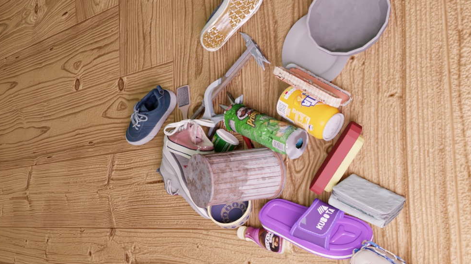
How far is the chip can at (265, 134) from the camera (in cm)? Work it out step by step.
Opposite edges: (224, 113), (306, 147)
Real size across the line of sight ≈ 20.8 cm
Size in pixels = sqrt((306 - 224)^2 + (147 - 113)^2) = 89 px
Focal length ≈ 440 px
Depth = focal length * real size / size in pixels = 440 * 20.8 / 89 = 102.8 cm
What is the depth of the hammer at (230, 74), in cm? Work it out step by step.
Opposite edges: (245, 32), (195, 118)
Real size across the line of sight ≈ 26.9 cm
Size in pixels = sqrt((245 - 195)^2 + (118 - 32)^2) = 99 px
Depth = focal length * real size / size in pixels = 440 * 26.9 / 99 = 119.6 cm
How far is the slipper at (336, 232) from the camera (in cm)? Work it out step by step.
Opposite edges: (266, 202), (359, 248)
Real size across the line of sight ≈ 22.4 cm
Size in pixels = sqrt((359 - 266)^2 + (248 - 202)^2) = 104 px
Depth = focal length * real size / size in pixels = 440 * 22.4 / 104 = 94.8 cm
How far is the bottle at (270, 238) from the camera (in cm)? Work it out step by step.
Opposite edges: (238, 227), (296, 252)
Real size across the line of sight ≈ 15.2 cm
Size in pixels = sqrt((296 - 238)^2 + (252 - 227)^2) = 63 px
Depth = focal length * real size / size in pixels = 440 * 15.2 / 63 = 106.2 cm
